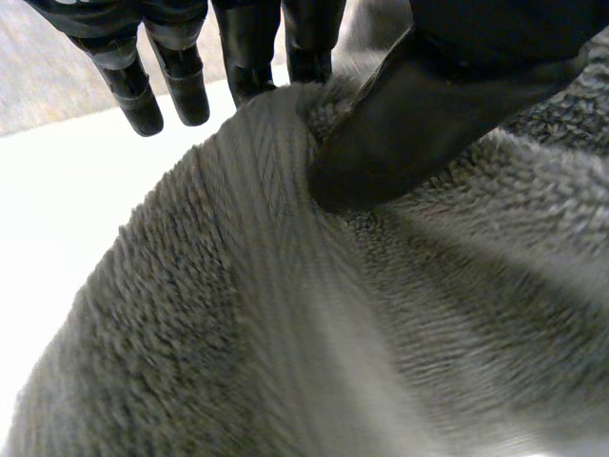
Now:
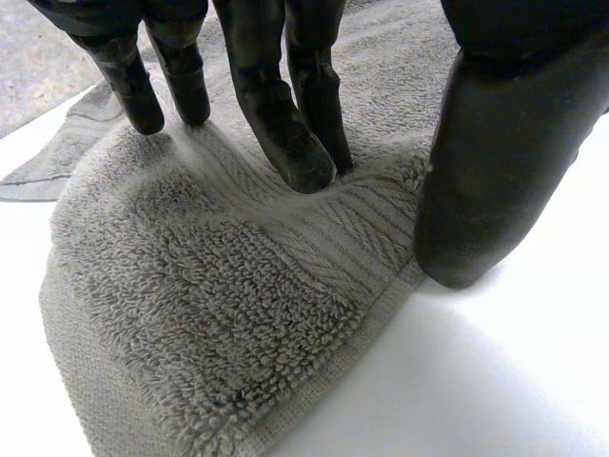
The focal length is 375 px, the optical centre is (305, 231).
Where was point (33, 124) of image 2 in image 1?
[12, 141]
